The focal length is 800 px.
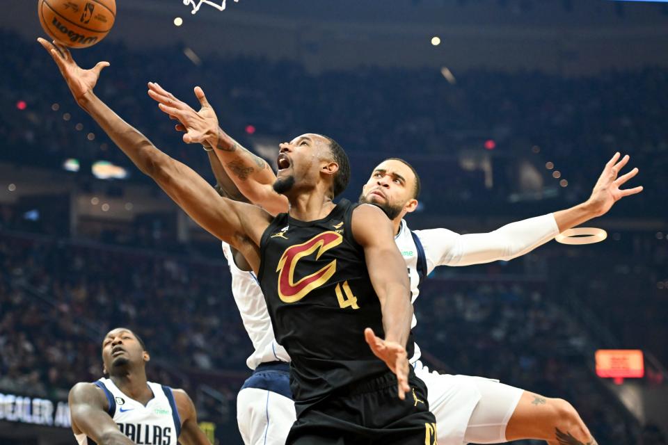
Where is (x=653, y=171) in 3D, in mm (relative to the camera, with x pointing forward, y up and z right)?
(22609, 1448, 9034)

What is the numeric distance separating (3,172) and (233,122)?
6.51 metres

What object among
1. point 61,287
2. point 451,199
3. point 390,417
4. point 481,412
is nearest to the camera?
point 390,417

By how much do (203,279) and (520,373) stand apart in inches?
333

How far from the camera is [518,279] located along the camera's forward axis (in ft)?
72.5

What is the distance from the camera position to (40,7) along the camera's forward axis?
4066 millimetres

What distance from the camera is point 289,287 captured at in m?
3.13

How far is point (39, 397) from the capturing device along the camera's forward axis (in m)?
15.6

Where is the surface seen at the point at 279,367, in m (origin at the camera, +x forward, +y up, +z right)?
(4.17, -0.76, -0.29)

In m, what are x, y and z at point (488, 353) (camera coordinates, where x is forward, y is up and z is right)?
(20.33, -3.34, 3.94)

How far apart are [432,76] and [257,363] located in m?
21.6

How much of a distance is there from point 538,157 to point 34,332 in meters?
14.9

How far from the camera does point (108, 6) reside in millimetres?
4301

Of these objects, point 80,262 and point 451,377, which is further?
point 80,262

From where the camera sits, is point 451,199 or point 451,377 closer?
point 451,377

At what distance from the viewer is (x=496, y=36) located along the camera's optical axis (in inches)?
995

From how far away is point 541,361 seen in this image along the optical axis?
2011 cm

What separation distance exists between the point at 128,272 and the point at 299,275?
18020 mm

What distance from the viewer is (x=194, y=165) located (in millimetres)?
21984

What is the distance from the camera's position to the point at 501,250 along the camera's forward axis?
4785mm

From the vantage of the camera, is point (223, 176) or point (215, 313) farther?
point (215, 313)

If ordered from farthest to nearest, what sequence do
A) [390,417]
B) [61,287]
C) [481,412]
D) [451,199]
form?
[451,199] → [61,287] → [481,412] → [390,417]

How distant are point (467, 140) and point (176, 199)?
21.6 m
